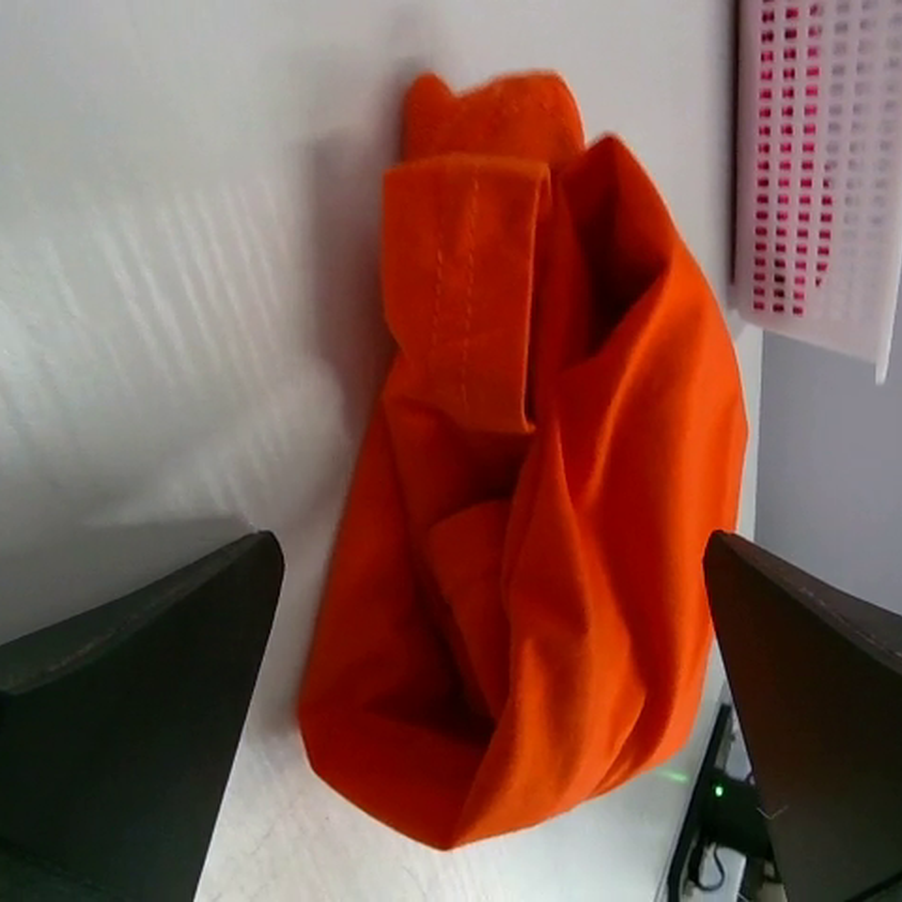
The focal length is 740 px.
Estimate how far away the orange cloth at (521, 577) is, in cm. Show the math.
Real size ≈ 15.0 cm
Edge pixels: (479, 836), (593, 146)
Size in pixels = sqrt((593 - 479)^2 + (836 - 146)^2) = 699 px
Distance = focal length * real size / size in pixels = 740 * 15.0 / 699 = 15.9 cm
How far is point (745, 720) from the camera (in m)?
0.126
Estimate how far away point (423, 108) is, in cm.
16.9
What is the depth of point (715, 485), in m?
0.199
